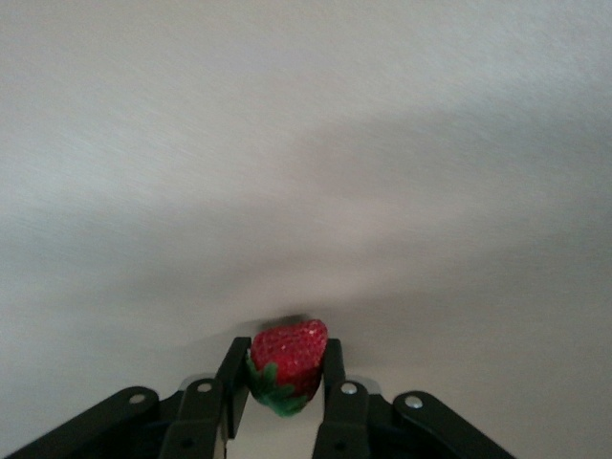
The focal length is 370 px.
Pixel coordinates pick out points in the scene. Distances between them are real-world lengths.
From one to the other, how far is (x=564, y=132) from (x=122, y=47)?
17.0 cm

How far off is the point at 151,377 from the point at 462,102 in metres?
0.174

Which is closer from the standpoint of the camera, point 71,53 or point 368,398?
point 368,398

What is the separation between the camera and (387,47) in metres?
0.135

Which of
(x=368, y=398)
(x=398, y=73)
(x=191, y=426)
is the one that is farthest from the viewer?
(x=398, y=73)

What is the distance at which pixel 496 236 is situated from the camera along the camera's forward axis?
0.149 m

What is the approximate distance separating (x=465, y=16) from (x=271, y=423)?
184 millimetres

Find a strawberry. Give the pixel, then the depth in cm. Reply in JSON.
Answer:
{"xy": [286, 365], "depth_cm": 13.0}

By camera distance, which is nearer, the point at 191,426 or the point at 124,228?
the point at 191,426

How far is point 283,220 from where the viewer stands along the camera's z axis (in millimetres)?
149

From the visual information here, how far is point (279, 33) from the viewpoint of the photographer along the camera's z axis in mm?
135

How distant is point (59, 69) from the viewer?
13.9 cm

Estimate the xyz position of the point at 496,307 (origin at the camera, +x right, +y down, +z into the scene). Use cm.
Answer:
(7.9, 3.1, 15.5)

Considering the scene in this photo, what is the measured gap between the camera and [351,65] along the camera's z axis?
5.38 inches

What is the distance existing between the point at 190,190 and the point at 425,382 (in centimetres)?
12.9

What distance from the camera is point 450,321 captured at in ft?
0.513

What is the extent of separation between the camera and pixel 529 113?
13.8cm

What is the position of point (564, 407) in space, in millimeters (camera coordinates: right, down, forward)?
(113, 77, 163)
